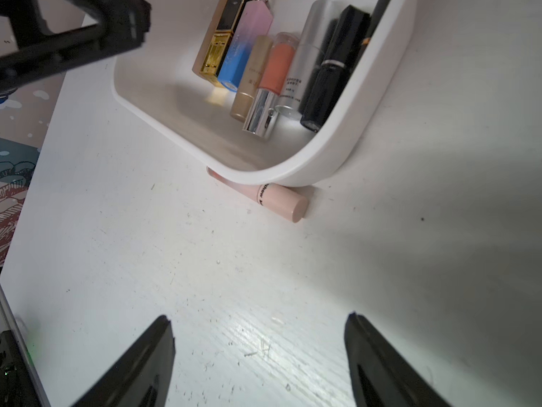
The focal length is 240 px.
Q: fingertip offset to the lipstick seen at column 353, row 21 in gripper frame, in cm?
That's 6.3 cm to the right, 10.9 cm up and 12.7 cm forward.
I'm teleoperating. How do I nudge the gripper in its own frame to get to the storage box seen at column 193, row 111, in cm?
That's 6.9 cm to the left, 4.2 cm up and 19.9 cm forward.
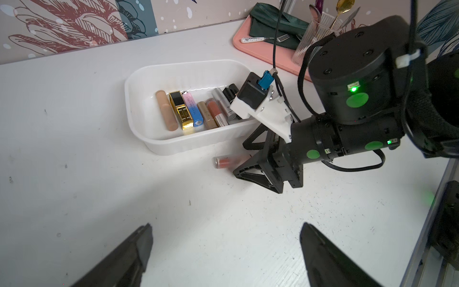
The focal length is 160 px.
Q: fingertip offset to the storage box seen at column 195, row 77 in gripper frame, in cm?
That's 6.7 cm to the left, 4.5 cm up and 30.1 cm forward.
